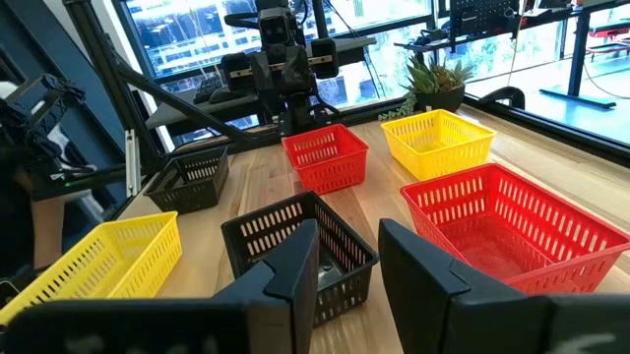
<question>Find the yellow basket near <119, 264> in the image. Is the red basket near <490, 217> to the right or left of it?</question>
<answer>right</answer>
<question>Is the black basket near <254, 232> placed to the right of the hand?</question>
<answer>no</answer>
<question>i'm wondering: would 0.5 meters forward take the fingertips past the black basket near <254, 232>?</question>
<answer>yes</answer>
